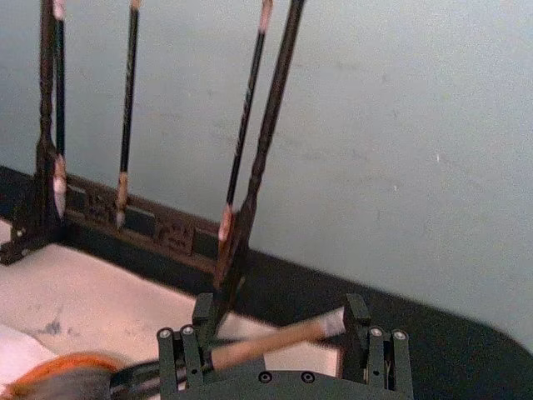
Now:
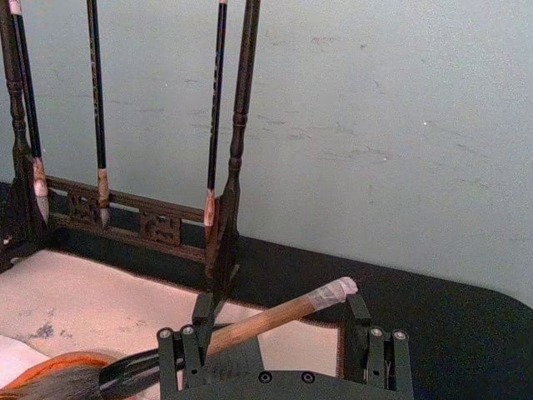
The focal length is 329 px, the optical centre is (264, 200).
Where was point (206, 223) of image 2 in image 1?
[220, 236]
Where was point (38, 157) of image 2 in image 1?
[61, 155]
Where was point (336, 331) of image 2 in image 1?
[336, 351]
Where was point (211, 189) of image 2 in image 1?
[229, 204]
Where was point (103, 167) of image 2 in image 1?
[125, 170]
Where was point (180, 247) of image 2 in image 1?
[191, 255]
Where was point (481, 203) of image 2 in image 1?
[485, 239]
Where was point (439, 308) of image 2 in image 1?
[436, 338]
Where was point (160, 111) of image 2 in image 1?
[180, 118]
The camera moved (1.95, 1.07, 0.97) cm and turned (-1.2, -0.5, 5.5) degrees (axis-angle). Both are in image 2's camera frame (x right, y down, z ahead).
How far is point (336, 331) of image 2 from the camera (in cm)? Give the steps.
Same point in image 1: (336, 351)
Lens distortion: small
With the camera's turn undone = (336, 351) rotated by (1.2, 0.5, -5.5) degrees = (352, 335)
Shift in x = 352 - 336 = 16 px
Pixels from centre = 352 - 264 = 88 px
Depth = (focal length · move right - pixels from centre · move ahead) / shift = (329 · 1.95 - 88 · 0.97) / 16 = (641.55 - 85.36) / 16 = 556.19 / 16 = 34.8 cm
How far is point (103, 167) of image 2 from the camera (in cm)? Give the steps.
Same point in image 1: (125, 170)
Lens distortion: small
With the camera's turn undone = (125, 170) rotated by (1.2, 0.5, -5.5) degrees = (126, 176)
Shift in x = 126 - 103 = 23 px
Pixels from centre = 126 - 264 = -138 px
Depth = (focal length · move right - pixels from centre · move ahead) / shift = (329 · 1.95 - (-138) · 0.97) / 23 = (641.55 - (-133.86)) / 23 = 775.41 / 23 = 33.7 cm
